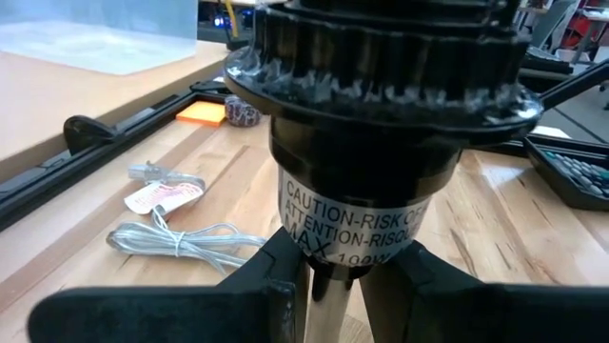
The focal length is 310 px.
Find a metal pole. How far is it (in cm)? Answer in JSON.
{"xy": [330, 291], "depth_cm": 8.0}
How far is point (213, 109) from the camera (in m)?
0.421
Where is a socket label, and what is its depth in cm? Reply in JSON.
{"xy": [354, 236], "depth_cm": 6.5}
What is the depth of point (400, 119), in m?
0.048
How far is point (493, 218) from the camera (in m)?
0.294
